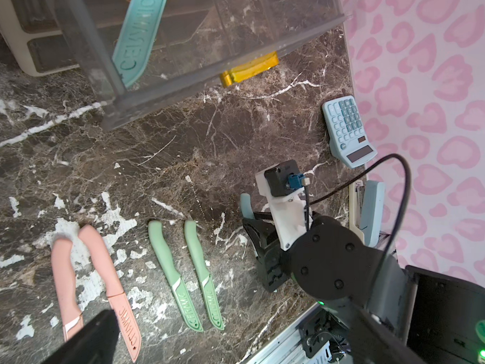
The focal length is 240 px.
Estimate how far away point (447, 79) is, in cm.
52.5
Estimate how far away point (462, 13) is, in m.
0.48
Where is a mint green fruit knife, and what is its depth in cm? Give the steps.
Pixel: (161, 249)
Opposite edges: (151, 220), (194, 330)
Apparent size = √((194 - 151)² + (330 - 220)²) = 118 px
Physical size ≈ 16.4 cm
Distance = focal length × physical size / apparent size = 240 × 16.4 / 118 = 33.4 cm
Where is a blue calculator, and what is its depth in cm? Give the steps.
Pixel: (353, 149)
Opposite edges: (332, 100), (360, 165)
Apparent size = √((360 - 332)² + (165 - 100)²) = 71 px
Physical size ≈ 14.8 cm
Distance = focal length × physical size / apparent size = 240 × 14.8 / 71 = 50.0 cm
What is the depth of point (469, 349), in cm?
16.8
